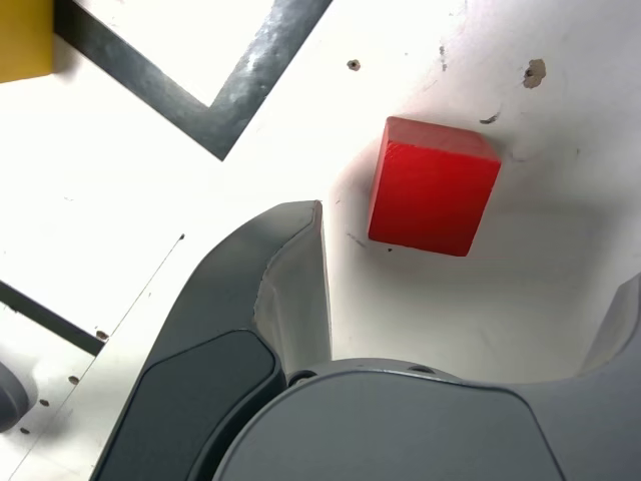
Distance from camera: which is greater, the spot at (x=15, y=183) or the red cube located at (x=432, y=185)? The spot at (x=15, y=183)
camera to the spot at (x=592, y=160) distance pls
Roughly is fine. About 16 cm
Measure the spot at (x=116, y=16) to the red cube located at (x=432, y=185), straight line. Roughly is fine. About 15 cm
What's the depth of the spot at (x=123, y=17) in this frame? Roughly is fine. About 16 cm
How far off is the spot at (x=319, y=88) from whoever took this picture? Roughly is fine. About 17 cm
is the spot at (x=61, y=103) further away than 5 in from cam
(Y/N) Y
